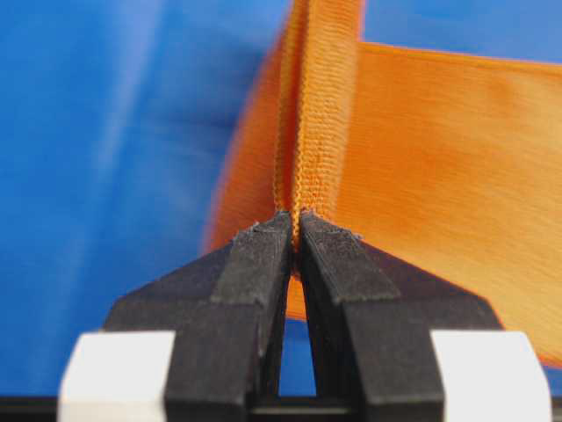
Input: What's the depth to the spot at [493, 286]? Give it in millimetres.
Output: Around 227 mm.
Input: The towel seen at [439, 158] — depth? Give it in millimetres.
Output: I'd say 247 mm.
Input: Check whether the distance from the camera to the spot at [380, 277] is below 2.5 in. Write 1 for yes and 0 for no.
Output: 0
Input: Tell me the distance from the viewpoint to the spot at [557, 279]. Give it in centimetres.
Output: 22.6 cm from the camera.
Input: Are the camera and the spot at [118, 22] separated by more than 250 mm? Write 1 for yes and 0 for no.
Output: 1
